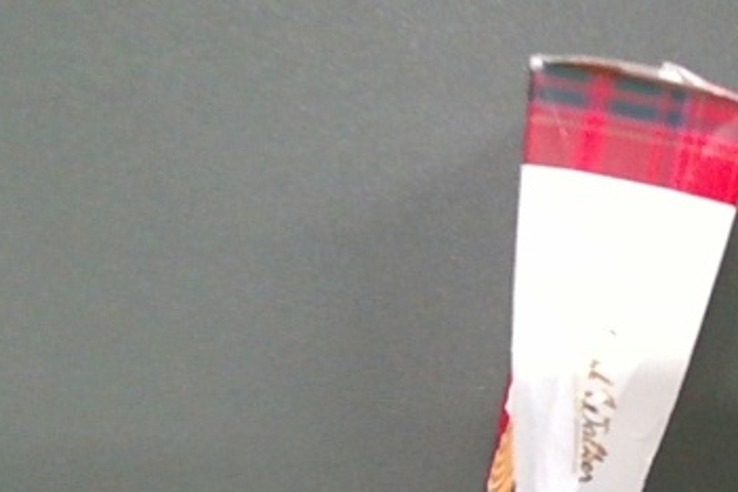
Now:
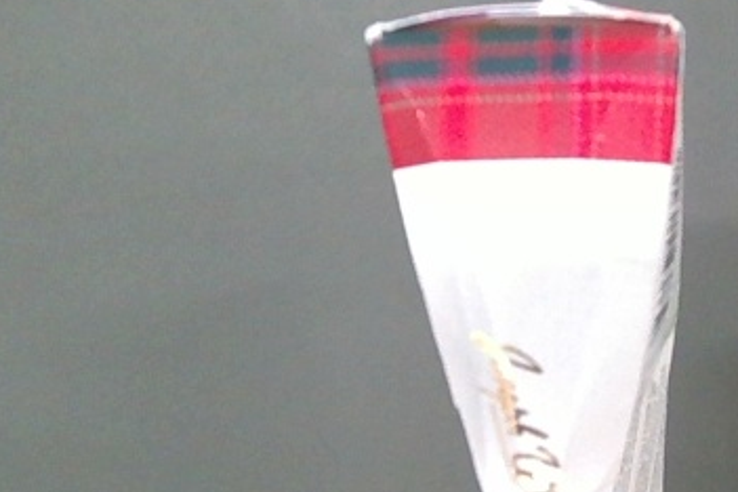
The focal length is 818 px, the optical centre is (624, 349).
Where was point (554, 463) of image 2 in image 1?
moved
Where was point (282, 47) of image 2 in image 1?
out of view
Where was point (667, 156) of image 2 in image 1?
moved
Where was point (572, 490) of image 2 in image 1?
moved
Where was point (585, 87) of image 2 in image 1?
moved
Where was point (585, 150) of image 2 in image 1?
moved
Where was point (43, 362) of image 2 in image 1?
out of view
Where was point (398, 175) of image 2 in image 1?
moved
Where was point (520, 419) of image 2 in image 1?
moved
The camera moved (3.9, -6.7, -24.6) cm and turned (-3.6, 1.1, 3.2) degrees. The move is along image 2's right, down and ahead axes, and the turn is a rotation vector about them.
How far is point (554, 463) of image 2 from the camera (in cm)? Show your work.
Same point in image 1: it moved, so can't triangulate
Estimated depth ≈ 12.0 cm
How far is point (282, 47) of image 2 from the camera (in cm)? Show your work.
Same point in image 1: out of view, so can't triangulate
Estimated depth ≈ 43.8 cm
